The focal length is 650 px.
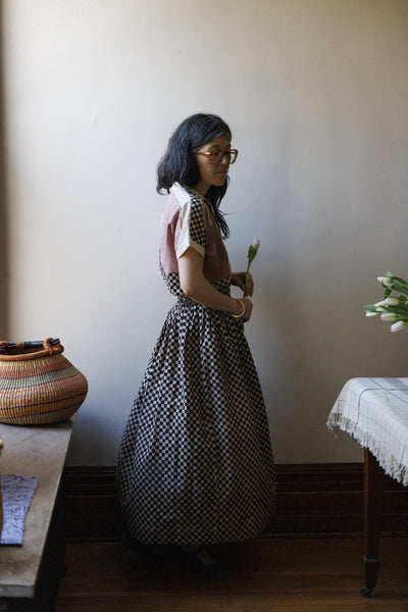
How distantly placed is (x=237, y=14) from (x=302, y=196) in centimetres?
74

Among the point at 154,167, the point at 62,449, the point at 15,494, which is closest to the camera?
the point at 15,494

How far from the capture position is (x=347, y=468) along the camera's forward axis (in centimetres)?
268

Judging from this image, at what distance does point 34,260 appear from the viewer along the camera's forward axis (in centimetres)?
252

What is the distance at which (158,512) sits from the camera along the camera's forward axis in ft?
6.98

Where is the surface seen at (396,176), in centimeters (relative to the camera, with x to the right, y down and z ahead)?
(77, -52, 261)

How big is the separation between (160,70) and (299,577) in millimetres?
1947

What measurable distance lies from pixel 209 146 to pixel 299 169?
54 cm

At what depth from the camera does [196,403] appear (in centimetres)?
215

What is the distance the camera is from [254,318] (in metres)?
2.62

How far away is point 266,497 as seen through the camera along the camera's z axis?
88.4 inches

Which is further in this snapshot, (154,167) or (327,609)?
(154,167)

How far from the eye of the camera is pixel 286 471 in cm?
265

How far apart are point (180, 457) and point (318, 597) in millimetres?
683

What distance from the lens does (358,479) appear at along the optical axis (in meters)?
2.67

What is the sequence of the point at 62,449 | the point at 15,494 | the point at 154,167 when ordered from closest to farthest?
the point at 15,494 → the point at 62,449 → the point at 154,167

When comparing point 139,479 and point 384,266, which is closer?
point 139,479

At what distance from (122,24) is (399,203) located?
50.6 inches

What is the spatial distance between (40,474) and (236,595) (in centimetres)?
91

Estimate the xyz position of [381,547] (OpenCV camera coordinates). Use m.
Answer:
(0.70, 0.95, 2.57)

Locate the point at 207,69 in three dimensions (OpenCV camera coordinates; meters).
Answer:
(0.01, -0.91, 2.50)

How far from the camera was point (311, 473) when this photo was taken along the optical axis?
2.66 metres

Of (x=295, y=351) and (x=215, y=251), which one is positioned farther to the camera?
(x=295, y=351)
